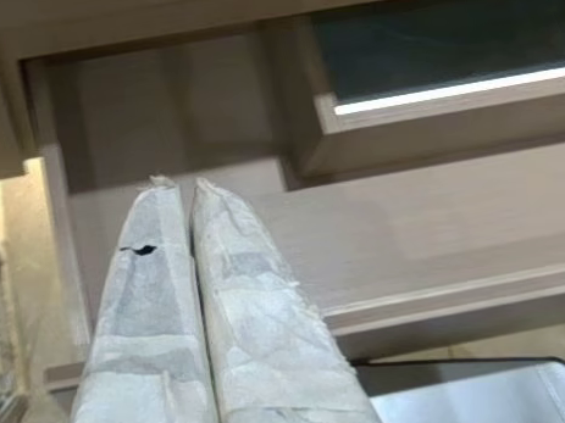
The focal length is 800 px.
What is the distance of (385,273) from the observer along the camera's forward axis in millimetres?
865

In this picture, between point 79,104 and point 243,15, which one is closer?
point 243,15

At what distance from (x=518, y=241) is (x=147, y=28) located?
0.47 m

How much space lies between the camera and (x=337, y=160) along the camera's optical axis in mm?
841

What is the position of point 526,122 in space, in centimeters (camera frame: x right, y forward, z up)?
(24.4, 88.4, 9.0)

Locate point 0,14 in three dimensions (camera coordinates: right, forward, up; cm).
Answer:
(-21.9, 58.8, 15.5)

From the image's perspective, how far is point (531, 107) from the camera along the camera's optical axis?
850 millimetres

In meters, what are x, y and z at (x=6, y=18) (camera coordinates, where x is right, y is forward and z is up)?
(-0.217, 0.596, 0.153)

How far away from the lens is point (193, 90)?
2.884 ft

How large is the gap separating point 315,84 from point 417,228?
0.690ft

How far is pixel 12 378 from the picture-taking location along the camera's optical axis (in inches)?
36.59

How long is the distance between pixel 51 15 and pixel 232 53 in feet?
1.03

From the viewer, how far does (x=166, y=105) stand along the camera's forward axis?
86.7 cm

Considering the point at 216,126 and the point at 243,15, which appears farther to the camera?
the point at 216,126

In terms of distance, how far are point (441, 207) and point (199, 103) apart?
0.29 meters

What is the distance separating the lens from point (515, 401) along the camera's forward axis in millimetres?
864

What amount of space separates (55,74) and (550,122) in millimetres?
533

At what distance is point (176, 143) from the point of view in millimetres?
856

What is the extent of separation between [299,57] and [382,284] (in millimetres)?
251

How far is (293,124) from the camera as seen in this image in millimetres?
859
